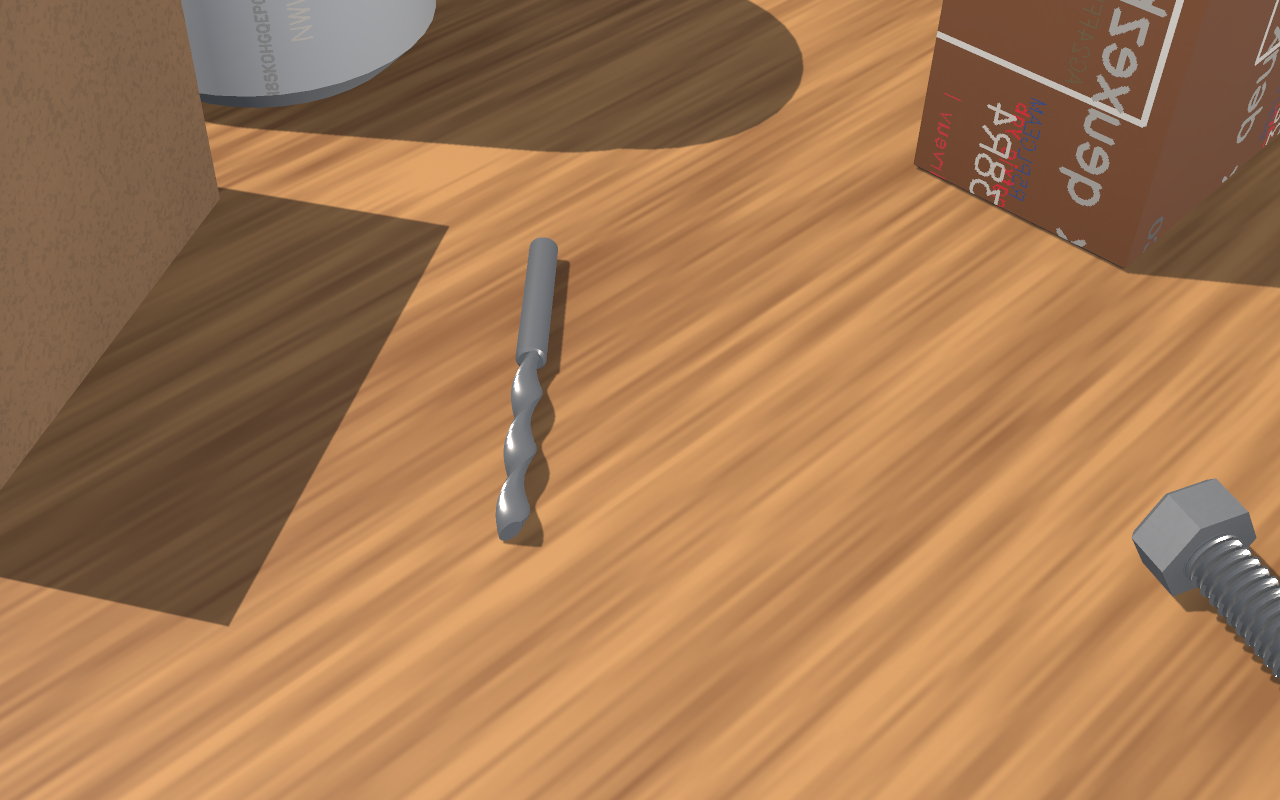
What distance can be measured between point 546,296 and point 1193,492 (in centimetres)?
9.3

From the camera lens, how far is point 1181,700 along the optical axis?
0.583 ft

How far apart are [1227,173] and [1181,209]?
16mm

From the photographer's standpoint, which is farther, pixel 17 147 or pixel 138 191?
pixel 138 191

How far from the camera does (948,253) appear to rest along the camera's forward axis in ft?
0.783

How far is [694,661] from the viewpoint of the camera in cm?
18.0

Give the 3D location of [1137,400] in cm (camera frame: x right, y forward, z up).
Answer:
(7.0, 21.5, 0.0)

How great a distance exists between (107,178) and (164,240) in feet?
0.067

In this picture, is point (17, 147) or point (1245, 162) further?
point (1245, 162)

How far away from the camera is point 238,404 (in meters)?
0.209

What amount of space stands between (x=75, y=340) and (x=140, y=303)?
0.017 m

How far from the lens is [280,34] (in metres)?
0.248

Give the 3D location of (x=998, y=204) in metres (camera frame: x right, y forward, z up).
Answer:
(0.058, 0.247, 0.032)

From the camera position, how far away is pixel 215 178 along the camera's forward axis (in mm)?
239

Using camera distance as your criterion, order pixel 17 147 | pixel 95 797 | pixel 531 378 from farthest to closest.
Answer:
pixel 531 378
pixel 17 147
pixel 95 797

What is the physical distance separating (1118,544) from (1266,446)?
0.101 feet

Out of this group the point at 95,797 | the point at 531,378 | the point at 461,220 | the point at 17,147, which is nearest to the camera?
the point at 95,797

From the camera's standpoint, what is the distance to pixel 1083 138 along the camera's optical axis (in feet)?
0.751

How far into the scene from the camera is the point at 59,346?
0.667 feet

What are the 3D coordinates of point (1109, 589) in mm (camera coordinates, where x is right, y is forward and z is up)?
(58, 190, -24)

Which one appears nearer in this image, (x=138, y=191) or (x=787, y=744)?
(x=787, y=744)

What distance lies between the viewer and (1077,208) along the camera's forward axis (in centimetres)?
23.6

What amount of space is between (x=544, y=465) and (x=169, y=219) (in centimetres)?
7.2
